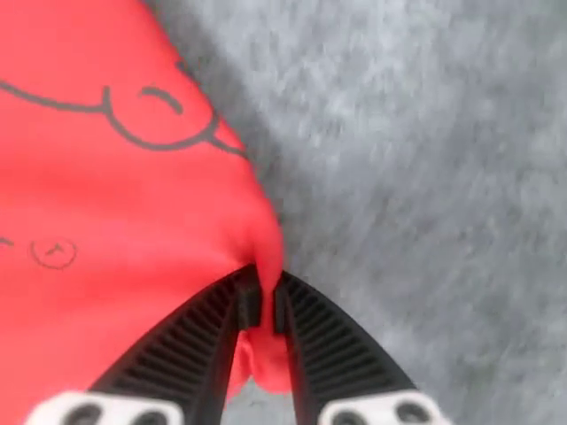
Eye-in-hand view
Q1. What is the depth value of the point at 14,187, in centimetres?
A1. 12.0 centimetres.

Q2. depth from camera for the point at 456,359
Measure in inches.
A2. Around 5.9 inches.

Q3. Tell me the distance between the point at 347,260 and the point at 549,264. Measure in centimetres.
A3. About 7.2 centimetres apart.

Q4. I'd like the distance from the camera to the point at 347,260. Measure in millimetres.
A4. 138 millimetres or so.

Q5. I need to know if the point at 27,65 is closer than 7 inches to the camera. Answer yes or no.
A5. Yes.

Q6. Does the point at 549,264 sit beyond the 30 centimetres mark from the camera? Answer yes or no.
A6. No.

